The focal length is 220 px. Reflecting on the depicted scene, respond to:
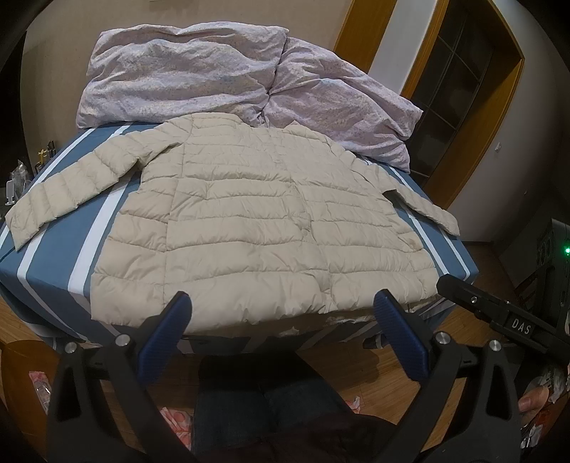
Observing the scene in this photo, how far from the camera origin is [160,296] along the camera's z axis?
20.3 cm

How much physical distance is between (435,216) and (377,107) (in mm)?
407

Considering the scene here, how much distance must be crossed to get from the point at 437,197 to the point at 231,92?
6.258 feet

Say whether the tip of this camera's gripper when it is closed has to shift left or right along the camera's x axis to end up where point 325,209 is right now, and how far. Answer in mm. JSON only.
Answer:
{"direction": "right", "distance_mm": 70}

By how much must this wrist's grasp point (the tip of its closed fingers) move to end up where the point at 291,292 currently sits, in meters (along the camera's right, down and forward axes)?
(0.009, 0.030, 0.103)

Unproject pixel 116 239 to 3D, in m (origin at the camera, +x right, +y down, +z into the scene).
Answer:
(-0.209, 0.008, 0.217)

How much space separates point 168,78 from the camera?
45.3 cm

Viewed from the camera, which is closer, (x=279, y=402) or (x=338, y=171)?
(x=279, y=402)

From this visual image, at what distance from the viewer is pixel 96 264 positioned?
187mm

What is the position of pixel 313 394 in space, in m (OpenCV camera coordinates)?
(0.061, 0.327, 0.357)

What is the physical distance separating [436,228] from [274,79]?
2.237 ft

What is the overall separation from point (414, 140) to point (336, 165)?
1.303 metres

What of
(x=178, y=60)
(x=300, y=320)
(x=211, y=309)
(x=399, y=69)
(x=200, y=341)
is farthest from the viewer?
(x=399, y=69)

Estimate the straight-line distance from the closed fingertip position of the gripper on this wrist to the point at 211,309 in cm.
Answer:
11.1

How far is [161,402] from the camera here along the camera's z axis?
21.85 inches

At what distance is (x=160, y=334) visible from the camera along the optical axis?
7.2cm

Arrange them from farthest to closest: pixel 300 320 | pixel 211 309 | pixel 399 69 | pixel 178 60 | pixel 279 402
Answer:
pixel 399 69 → pixel 178 60 → pixel 279 402 → pixel 300 320 → pixel 211 309

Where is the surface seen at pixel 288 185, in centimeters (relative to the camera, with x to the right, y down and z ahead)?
(0.8, -8.6, 38.2)

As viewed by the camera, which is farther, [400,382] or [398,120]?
[400,382]

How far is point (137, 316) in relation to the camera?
0.601ft

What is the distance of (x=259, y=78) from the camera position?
21.61 inches

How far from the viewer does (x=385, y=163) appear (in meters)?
0.768

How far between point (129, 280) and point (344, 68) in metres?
0.779

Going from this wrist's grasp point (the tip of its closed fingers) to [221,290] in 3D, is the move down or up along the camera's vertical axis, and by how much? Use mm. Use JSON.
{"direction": "down", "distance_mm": 24}

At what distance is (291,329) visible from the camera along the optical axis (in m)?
0.244

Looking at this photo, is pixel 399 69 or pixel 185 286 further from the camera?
pixel 399 69

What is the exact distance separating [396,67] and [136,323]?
1.126 m
